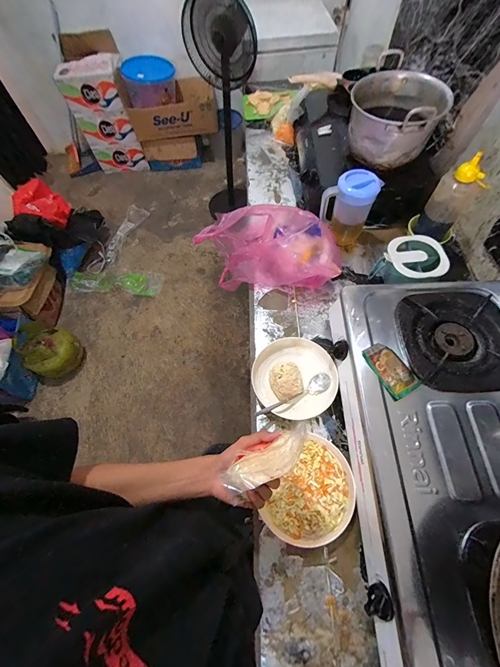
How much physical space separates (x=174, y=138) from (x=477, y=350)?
2.103m

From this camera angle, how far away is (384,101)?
767 mm

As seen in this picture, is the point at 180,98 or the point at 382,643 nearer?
the point at 382,643

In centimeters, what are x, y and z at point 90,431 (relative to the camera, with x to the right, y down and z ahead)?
(-76.4, 47.0, 137.0)

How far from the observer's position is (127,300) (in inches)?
65.91

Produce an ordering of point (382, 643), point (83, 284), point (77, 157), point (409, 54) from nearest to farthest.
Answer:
point (382, 643)
point (409, 54)
point (83, 284)
point (77, 157)

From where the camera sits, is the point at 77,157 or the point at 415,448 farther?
the point at 77,157

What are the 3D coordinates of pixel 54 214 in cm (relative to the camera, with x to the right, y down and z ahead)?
(-108.6, -66.2, 158.3)

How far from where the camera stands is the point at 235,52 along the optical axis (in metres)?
1.197

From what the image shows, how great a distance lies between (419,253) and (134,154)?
6.733 feet

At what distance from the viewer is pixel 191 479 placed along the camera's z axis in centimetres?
42.7

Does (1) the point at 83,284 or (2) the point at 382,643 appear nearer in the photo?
(2) the point at 382,643

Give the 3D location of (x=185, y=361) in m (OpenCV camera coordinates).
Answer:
(-0.345, 0.150, 1.522)

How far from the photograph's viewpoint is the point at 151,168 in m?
2.044

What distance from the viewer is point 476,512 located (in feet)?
1.443

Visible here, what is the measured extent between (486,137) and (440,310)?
1.521ft

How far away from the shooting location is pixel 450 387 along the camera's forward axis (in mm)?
531

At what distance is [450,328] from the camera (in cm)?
58.6

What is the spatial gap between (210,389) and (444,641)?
119.3 centimetres

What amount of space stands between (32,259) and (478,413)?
1797 mm

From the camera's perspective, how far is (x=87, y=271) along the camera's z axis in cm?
174.2

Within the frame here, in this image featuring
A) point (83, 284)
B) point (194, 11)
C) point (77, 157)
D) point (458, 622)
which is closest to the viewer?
point (458, 622)

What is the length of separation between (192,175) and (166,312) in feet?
3.582
